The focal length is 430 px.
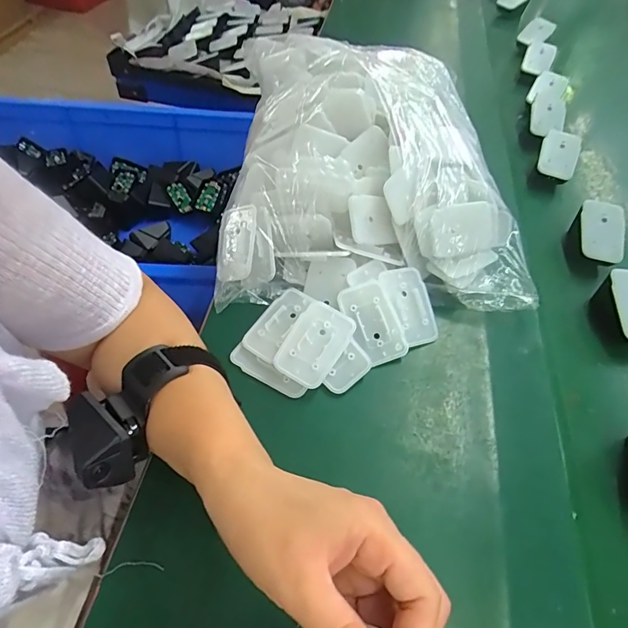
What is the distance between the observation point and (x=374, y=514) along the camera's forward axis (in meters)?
0.20

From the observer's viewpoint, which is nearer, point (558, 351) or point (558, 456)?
point (558, 456)

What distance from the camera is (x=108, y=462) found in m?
0.24

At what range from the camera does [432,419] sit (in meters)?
0.33

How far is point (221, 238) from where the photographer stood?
39.7cm

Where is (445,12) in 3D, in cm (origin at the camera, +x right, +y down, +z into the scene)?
(21.3, -48.9, 69.3)

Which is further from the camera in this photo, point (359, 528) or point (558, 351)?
point (558, 351)

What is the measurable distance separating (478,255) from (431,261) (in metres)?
0.04

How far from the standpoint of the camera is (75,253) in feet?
0.84

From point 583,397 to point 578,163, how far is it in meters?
0.27

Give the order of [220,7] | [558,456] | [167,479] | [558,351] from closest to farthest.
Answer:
1. [167,479]
2. [558,456]
3. [558,351]
4. [220,7]

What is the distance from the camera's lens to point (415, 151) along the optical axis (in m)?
0.37

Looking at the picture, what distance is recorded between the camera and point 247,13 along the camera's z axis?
0.96 meters

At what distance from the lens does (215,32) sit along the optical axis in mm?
963

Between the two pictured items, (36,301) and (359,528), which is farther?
(36,301)

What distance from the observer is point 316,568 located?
18.0 centimetres

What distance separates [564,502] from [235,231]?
33.5 centimetres

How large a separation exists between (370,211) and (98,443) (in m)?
0.28

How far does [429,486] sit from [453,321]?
0.15 m

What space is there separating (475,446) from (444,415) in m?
0.03

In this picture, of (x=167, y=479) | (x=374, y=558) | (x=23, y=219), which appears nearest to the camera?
(x=374, y=558)

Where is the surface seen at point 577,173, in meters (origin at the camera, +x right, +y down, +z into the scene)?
(0.296, -0.158, 0.481)

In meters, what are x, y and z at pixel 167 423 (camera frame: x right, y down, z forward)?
(-0.085, 0.064, 0.248)
